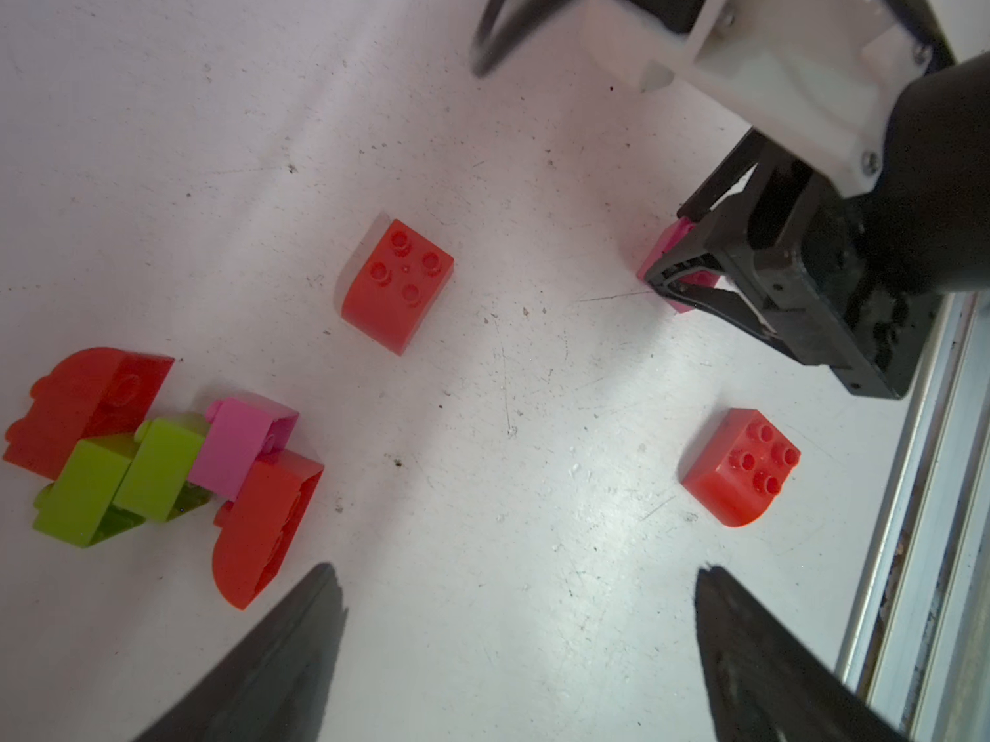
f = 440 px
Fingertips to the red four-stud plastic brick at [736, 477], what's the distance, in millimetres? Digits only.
156

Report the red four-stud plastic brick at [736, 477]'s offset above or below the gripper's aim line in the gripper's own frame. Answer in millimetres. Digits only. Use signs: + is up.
-60

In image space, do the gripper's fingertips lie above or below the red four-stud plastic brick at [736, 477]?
below

